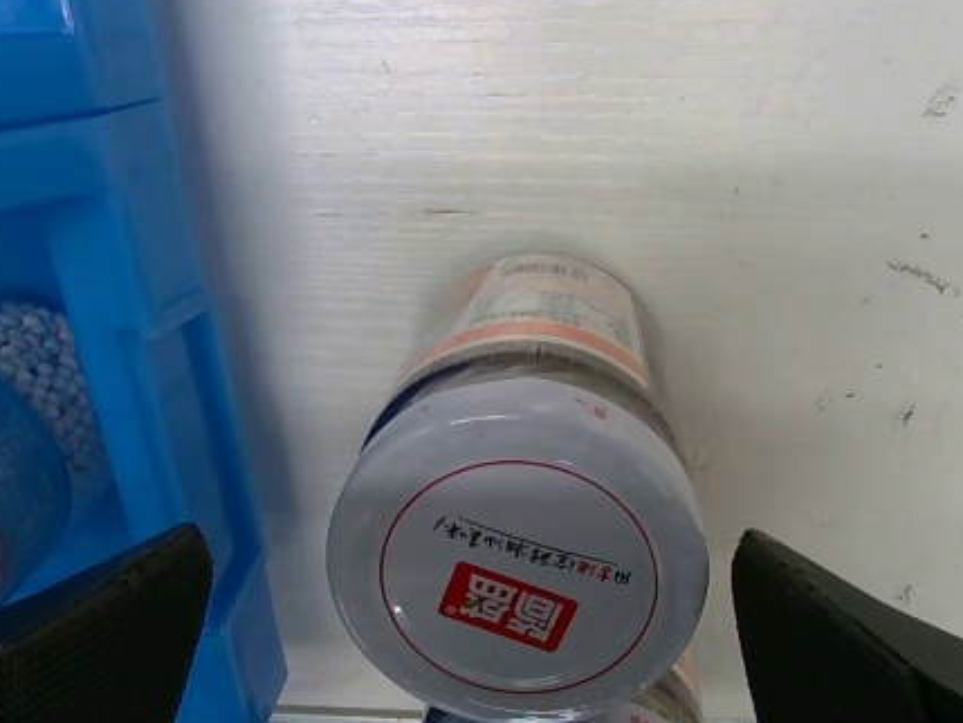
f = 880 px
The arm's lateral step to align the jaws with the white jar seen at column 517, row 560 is 0.8 cm to the right.
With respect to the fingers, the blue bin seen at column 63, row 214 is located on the left.
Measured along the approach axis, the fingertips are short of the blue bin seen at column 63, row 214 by 5.0 cm.
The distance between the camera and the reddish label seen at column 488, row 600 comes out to 14.1 cm.
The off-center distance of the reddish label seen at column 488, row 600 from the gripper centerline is 0.4 cm to the right.
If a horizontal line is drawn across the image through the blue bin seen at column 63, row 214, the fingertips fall below it.
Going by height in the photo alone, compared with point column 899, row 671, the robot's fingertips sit higher.
